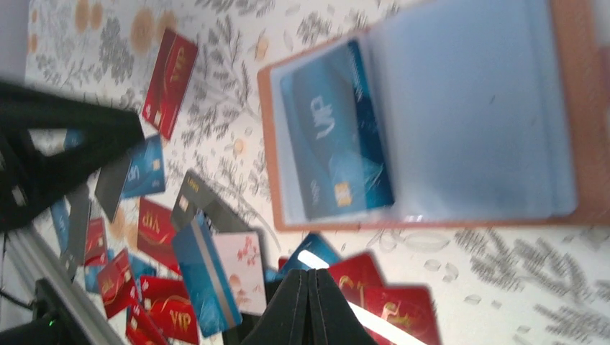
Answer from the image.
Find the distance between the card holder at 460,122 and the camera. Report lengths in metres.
0.14 m
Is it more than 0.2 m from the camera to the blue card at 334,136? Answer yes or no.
no
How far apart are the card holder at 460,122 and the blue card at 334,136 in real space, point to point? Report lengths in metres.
0.06 m
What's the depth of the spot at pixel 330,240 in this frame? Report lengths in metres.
0.18 m
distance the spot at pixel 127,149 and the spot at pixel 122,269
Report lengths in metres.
0.20 m
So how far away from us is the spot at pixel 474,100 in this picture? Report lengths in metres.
0.13 m
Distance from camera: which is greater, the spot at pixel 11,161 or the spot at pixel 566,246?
the spot at pixel 11,161
